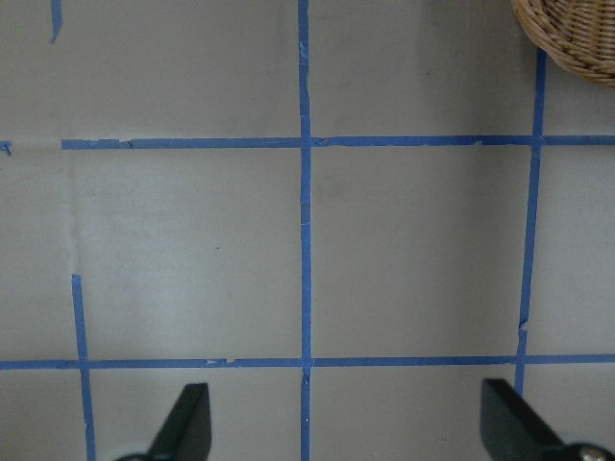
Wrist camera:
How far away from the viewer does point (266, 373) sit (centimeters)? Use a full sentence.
By my estimate, point (266, 373) is 49.3 cm from the camera.
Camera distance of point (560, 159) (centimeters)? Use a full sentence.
Measured from the camera, point (560, 159) is 45.8 cm away.
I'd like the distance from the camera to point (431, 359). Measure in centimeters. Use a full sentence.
By my estimate, point (431, 359) is 49.1 cm from the camera.
